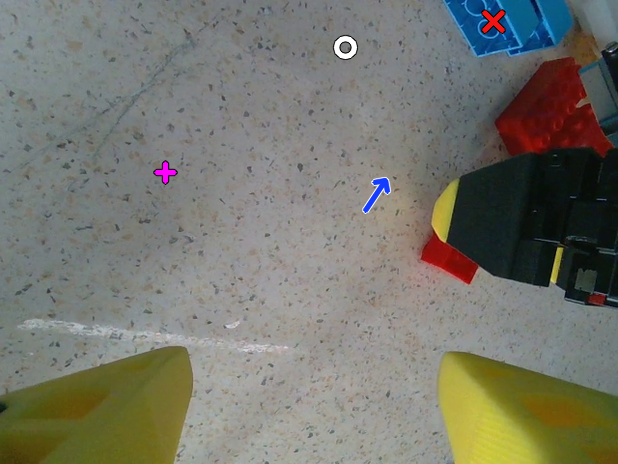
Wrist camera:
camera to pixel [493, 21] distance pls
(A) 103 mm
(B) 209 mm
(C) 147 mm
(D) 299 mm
B
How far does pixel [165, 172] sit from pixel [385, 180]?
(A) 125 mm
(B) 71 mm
A
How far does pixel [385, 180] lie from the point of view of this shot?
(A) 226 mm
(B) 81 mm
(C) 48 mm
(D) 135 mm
A
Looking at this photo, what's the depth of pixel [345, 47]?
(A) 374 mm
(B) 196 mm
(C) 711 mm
B
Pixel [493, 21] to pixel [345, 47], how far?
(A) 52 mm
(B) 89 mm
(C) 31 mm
B
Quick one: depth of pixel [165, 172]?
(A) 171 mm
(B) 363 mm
A
